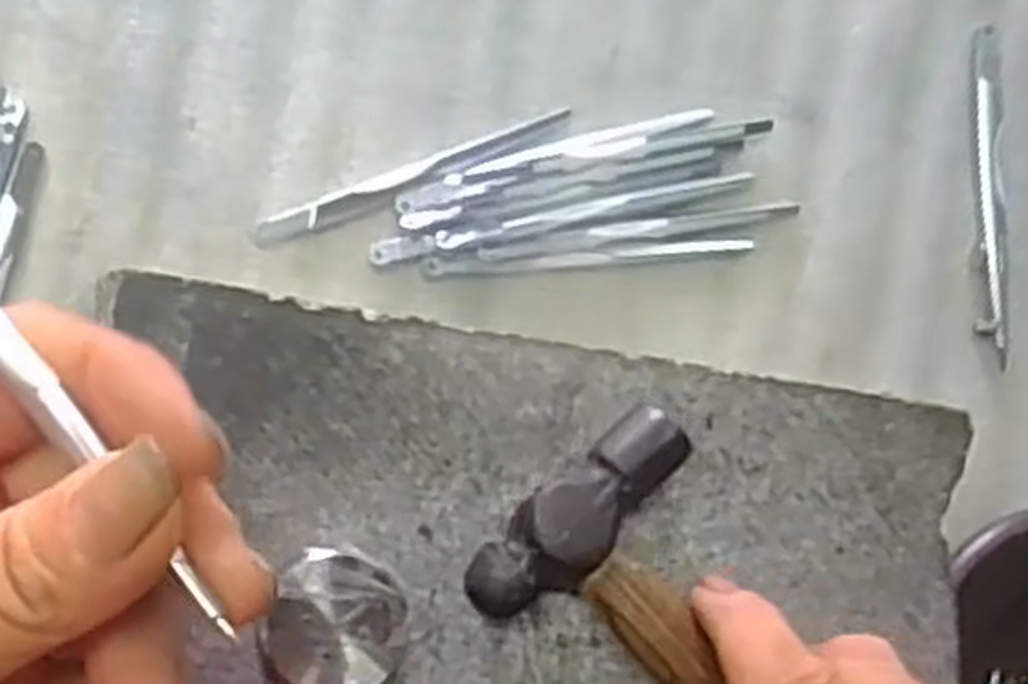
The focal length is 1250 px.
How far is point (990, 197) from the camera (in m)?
0.394
